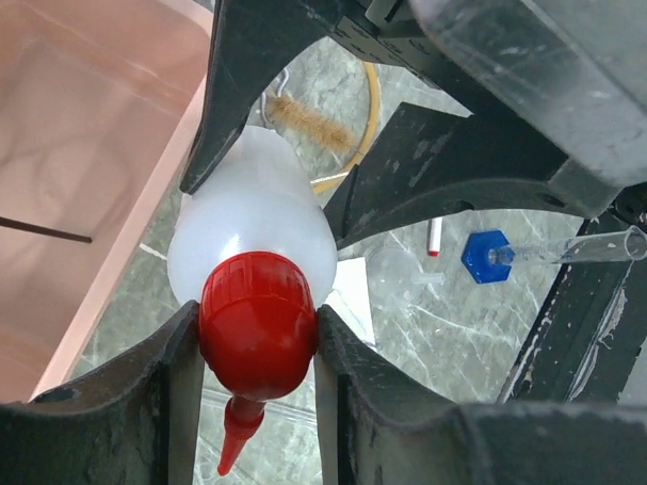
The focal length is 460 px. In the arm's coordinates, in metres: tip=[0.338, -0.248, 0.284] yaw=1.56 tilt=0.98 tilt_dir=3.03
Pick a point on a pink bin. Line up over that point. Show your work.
Pink bin: at (43, 90)
Spot straight below the gripper: (263, 312)
Error right in the picture ~ -0.167 m
Error up in the picture ~ 0.182 m
Picture right, in the arm's axes = (cos(yaw), sin(yaw)) = (cos(1.56), sin(1.56)) = (0.011, 1.000)
Picture up, in the arm's axes = (-sin(yaw), cos(yaw)) = (-1.000, 0.011)
Move = error right * picture right + error up * picture up = -0.167 * (0.011, 1.000) + 0.182 * (-1.000, 0.011) = (-0.184, -0.165) m
Goal = tip + move = (0.338, -0.248) + (-0.184, -0.165) = (0.154, -0.413) m
Distance to move = sqrt((-0.184)**2 + (-0.165)**2) = 0.247 m
Already lined up (within 0.02 m)? 0.247 >= 0.02, so no
